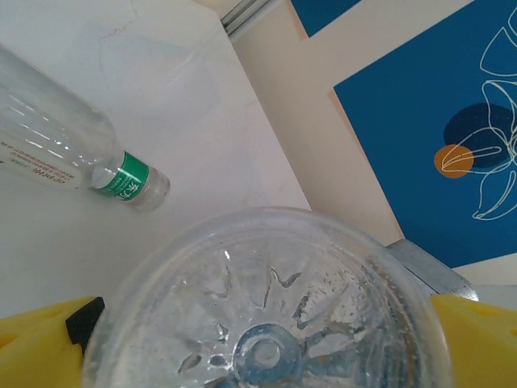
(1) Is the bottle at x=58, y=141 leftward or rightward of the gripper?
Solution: left
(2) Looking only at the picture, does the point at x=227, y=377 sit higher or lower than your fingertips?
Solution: lower
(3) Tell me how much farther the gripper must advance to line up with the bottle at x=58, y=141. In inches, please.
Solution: 5.9 inches
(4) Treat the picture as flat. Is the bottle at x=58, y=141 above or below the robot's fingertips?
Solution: above
